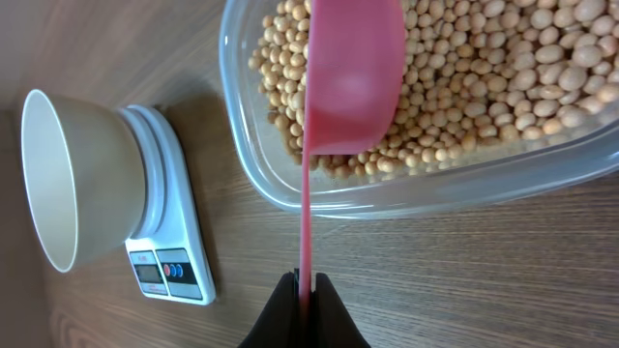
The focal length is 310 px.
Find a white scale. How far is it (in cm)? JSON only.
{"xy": [166, 252], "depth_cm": 32.6}
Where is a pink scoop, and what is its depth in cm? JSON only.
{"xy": [355, 59], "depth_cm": 11.3}
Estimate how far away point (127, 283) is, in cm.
46.2
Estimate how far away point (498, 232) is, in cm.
15.4
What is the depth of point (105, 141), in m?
0.26
